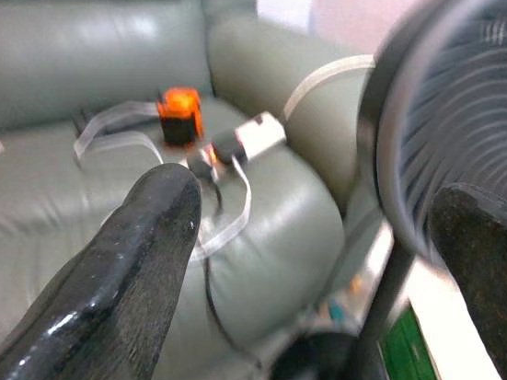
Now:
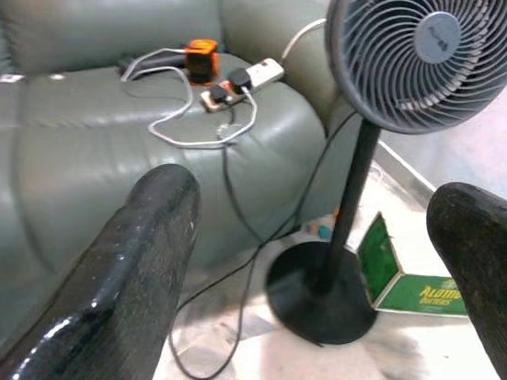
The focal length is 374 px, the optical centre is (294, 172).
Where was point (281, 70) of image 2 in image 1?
[282, 132]
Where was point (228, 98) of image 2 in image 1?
[214, 174]
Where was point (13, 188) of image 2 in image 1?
out of view
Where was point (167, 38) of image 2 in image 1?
[139, 85]
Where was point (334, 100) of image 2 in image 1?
[354, 178]
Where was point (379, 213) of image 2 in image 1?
[409, 303]
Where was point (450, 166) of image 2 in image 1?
hidden
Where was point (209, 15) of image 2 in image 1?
[192, 54]
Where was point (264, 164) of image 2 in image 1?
[262, 275]
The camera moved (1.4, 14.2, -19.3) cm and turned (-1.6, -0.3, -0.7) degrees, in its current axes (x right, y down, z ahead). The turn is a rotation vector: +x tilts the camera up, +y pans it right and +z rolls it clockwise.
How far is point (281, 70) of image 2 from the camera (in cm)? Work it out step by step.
In image 1: (282, 132)
Lens distortion: small
Corrected for the turn = (282, 132) rotated by (1.6, 0.3, 0.7) degrees = (284, 121)
Parallax in y = 121 - 70 = 51 px
Pixels from centre = 121 - 172 = -51 px
Depth = (focal length · move down - pixels from centre · move ahead) / parallax = (374 · 14.2 - (-51) · (-19.3)) / 51 = (5310.8 - 984.3) / 51 = 4326.5 / 51 = 84.8 cm
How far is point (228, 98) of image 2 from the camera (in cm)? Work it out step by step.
In image 1: (214, 174)
Lens distortion: small
Corrected for the turn = (214, 174) rotated by (1.6, 0.3, 0.7) degrees = (216, 163)
Parallax in y = 163 - 98 = 65 px
Pixels from centre = 163 - 172 = -9 px
Depth = (focal length · move down - pixels from centre · move ahead) / parallax = (374 · 14.2 - (-9) · (-19.3)) / 65 = (5310.8 - 173.7) / 65 = 5137.1 / 65 = 79.0 cm
